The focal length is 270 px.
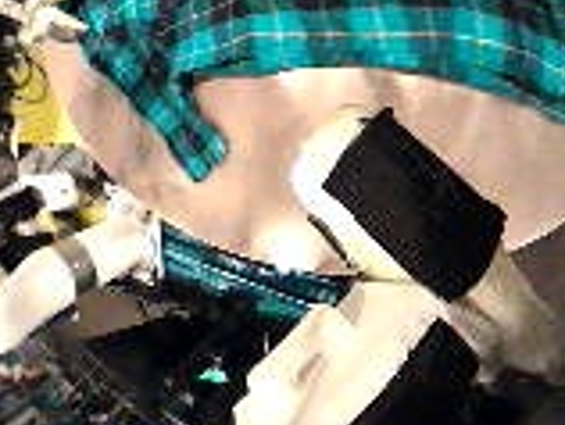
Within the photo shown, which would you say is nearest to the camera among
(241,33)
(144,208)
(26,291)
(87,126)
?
(241,33)

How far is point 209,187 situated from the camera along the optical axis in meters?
0.290

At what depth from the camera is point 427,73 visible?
0.189m

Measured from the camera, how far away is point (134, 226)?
0.401 meters

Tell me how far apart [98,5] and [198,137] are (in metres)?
0.238

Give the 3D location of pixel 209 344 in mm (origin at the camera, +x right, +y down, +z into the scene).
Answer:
(-89, 176, 326)

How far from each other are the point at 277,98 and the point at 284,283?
252 millimetres

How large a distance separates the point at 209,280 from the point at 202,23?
367 mm

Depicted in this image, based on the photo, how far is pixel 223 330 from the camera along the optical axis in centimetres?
35.7

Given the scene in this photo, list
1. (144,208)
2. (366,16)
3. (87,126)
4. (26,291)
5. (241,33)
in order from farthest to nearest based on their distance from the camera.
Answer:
(144,208)
(87,126)
(26,291)
(241,33)
(366,16)

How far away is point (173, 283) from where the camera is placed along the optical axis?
462mm

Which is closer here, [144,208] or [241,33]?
[241,33]

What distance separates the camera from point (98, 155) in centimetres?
33.6

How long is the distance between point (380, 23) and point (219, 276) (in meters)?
0.384

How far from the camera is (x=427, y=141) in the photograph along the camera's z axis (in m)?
0.208

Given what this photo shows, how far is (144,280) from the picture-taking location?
0.474m

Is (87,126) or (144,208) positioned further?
(144,208)

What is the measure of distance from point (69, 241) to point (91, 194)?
1265mm

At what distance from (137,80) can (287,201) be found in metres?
0.220

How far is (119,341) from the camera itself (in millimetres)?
352

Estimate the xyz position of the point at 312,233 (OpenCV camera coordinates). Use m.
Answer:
(0.030, 0.021, 0.268)

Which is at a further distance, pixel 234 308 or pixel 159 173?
pixel 234 308

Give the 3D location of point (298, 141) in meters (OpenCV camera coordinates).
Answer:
(0.016, -0.064, 0.242)
